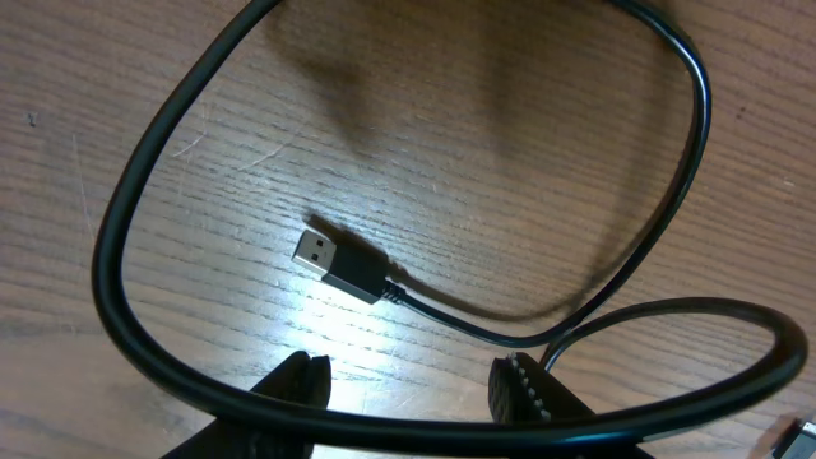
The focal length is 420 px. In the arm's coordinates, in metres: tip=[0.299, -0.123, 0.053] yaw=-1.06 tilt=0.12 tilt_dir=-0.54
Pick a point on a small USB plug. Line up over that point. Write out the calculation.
Small USB plug: pixel (352, 268)
Where the gripper would land: (391, 255)
Error right in the picture ≈ -0.014 m
Error up in the picture ≈ -0.001 m
Picture right, in the arm's axes = (cos(yaw), sin(yaw)) = (cos(-1.06), sin(-1.06)) = (0.489, -0.872)
Picture up, in the arm's axes = (-sin(yaw), cos(yaw)) = (0.872, 0.489)
Move = error right × picture right + error up × picture up = -0.014 × (0.489, -0.872) + (-0.001) × (0.872, 0.489) = (-0.008, 0.012) m
New position = tip + move = (0.299, -0.123) + (-0.008, 0.012) = (0.291, -0.111) m
Distance to move = √((-0.008)² + 0.012²) = 0.014 m
Lined up before moving (within 0.02 m)? 0.014 < 0.02, so yes
